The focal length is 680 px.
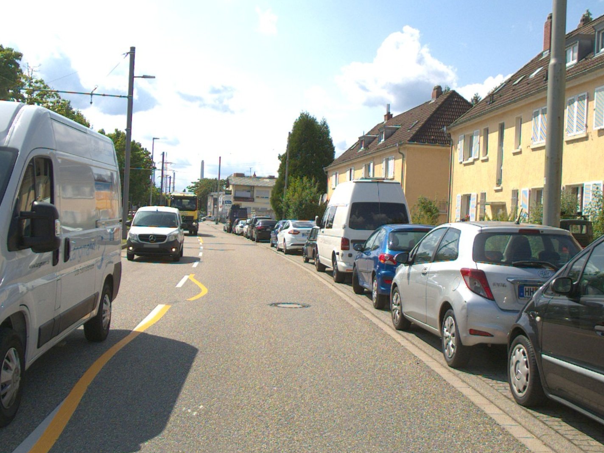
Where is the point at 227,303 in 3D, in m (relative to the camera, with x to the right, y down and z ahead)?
(-1.31, 1.29, 12.01)

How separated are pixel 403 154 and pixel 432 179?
2.42 m

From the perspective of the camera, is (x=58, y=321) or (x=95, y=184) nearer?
(x=58, y=321)

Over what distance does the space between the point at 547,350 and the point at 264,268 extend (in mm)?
14633

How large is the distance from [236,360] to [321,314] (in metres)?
3.95

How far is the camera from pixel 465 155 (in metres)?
35.0

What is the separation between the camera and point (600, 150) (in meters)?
22.4

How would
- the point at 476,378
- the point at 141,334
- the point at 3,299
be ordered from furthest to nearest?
the point at 141,334 > the point at 476,378 > the point at 3,299

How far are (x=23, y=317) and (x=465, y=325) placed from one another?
4.20m

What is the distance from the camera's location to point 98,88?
37111 millimetres

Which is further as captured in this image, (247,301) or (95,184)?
(247,301)

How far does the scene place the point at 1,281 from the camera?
500 centimetres

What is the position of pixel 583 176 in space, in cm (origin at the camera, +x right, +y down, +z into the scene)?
(952, -162, 2342)

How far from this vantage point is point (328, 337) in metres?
8.88

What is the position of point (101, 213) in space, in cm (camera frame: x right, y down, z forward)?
(-230, -15, 777)

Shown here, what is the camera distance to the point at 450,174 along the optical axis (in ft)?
121

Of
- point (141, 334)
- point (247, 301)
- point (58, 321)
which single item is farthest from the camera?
point (247, 301)

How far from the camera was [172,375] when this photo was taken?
665 centimetres

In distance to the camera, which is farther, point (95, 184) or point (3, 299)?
point (95, 184)

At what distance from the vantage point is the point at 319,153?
7971 centimetres

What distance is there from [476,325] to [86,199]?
13.7 feet

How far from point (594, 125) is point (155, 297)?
16362 millimetres

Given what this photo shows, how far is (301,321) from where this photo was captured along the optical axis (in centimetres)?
1037
